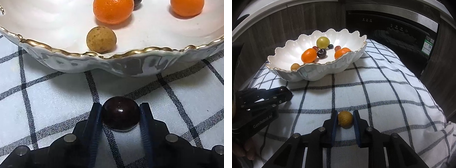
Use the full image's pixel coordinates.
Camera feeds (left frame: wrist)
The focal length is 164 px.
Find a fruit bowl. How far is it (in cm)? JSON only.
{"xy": [57, 17], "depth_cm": 19.8}
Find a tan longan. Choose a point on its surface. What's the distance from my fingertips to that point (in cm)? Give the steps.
Where the fingertips would meet: pixel (120, 108), depth ≈ 13.1 cm
Tan longan: pixel (101, 38), depth ≈ 14.2 cm
Ahead = object depth - fingertip depth = 14.2 - 13.1 = 1.1 cm
Right of the fingertips ≈ -1.6 cm
Down from the fingertips ≈ -5.9 cm
Total distance = √(ahead² + right² + down²) = √(1.1² + (-1.6)² + (-5.9)²) = 6.2 cm
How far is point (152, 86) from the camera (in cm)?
14.3
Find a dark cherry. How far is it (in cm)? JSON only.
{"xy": [121, 116], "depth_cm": 10.9}
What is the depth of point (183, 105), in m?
0.131
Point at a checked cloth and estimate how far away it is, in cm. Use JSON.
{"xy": [15, 111], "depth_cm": 12.2}
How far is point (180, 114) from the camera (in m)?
0.125
